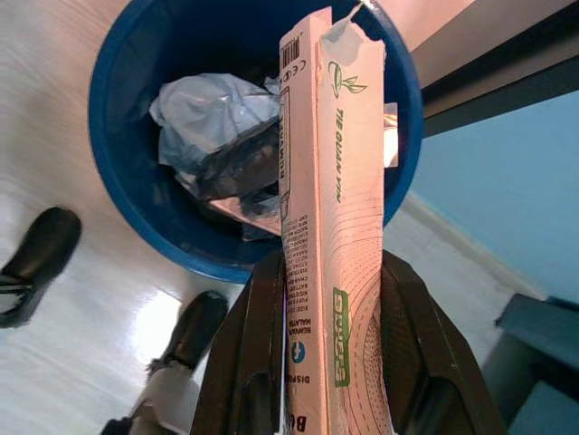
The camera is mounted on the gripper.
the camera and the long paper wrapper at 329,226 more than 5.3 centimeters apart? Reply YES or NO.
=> YES
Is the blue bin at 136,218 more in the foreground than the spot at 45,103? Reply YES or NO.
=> YES
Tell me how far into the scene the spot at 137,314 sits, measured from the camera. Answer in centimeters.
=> 55.2 centimeters
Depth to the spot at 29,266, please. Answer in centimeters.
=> 48.8 centimeters
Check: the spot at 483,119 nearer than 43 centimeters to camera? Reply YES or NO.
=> YES
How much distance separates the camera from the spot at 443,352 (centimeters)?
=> 6.9 centimeters
